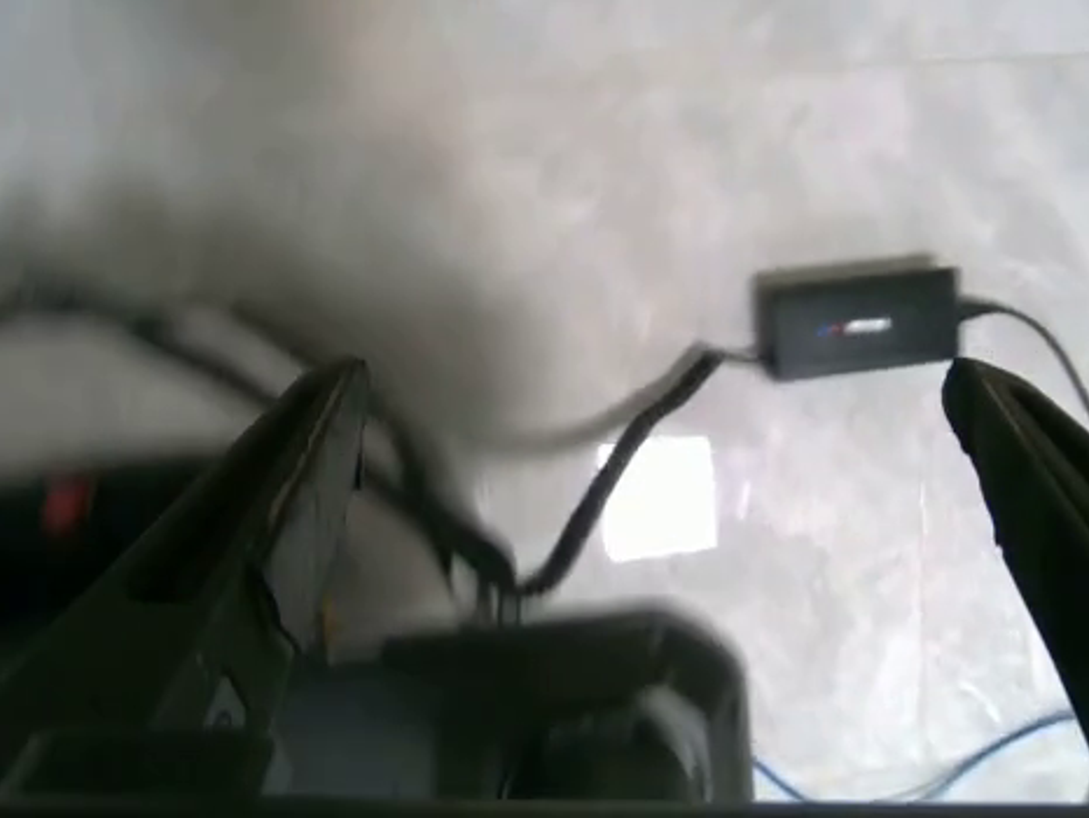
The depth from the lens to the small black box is 78.5 cm.
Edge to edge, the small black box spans 11.3 cm.
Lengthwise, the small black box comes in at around 20.9 cm.
